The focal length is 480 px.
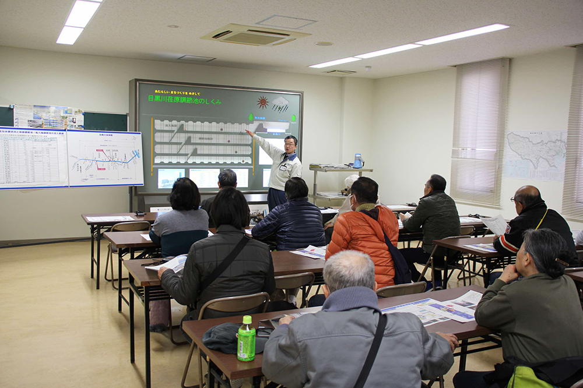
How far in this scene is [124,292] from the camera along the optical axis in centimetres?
477

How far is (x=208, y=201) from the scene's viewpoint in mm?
4543

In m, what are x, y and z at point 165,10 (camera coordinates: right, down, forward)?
(-1.15, -1.68, 4.36)

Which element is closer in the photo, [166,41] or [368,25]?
[368,25]

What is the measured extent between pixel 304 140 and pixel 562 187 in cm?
412

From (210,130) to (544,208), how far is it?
483 cm

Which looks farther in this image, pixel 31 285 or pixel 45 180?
pixel 45 180

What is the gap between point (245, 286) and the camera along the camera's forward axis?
8.26 ft

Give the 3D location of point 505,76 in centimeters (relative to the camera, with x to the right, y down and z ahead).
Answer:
(289, -159, 643)

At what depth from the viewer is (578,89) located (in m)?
5.57

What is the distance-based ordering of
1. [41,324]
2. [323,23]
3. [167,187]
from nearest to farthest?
[41,324]
[323,23]
[167,187]

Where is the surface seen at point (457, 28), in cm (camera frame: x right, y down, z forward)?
(164, -164, 470)

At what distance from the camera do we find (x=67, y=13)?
453 cm

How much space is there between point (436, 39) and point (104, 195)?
201 inches

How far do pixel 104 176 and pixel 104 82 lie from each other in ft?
4.97

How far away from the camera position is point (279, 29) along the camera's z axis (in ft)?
16.2

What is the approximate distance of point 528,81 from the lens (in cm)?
620

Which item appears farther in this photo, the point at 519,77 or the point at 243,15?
the point at 519,77

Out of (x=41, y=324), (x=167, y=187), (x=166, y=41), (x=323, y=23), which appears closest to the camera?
(x=41, y=324)

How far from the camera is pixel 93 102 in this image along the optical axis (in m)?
6.88

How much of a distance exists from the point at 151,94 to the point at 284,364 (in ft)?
19.1

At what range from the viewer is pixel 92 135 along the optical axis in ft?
20.5

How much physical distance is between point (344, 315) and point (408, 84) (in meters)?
7.19
